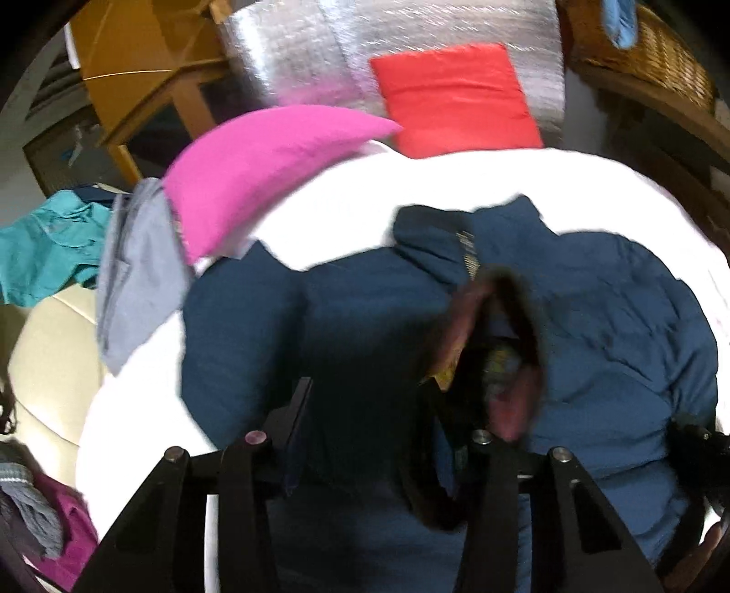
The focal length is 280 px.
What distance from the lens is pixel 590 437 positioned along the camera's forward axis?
0.465 feet

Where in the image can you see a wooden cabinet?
(137,69)

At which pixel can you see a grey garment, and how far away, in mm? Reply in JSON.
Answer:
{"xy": [137, 274], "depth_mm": 405}

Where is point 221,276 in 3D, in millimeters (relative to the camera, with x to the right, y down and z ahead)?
(-135, -34, 238)

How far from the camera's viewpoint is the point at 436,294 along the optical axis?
0.841 feet

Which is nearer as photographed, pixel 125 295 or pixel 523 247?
pixel 523 247

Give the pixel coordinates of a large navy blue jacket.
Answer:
(616, 310)

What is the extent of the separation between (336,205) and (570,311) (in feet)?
1.19

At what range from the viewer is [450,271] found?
25.3 cm

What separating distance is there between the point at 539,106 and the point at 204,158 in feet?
3.10

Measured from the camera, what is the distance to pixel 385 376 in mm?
207

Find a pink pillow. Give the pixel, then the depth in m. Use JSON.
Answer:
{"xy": [256, 169], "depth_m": 0.337}

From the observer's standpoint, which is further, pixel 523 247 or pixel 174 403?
pixel 174 403

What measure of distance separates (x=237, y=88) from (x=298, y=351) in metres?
0.91

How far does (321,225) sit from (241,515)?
1.369 feet

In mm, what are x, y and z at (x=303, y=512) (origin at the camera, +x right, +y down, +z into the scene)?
(-46, 149, 167)

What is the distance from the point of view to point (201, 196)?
32.9cm

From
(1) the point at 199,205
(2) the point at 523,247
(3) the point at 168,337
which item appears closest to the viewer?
(2) the point at 523,247

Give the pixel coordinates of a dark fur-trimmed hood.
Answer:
(511,347)

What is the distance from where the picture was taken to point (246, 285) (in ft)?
0.77

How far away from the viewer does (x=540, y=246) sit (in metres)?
0.24

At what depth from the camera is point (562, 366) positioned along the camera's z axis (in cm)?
18.4

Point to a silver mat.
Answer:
[297, 50]
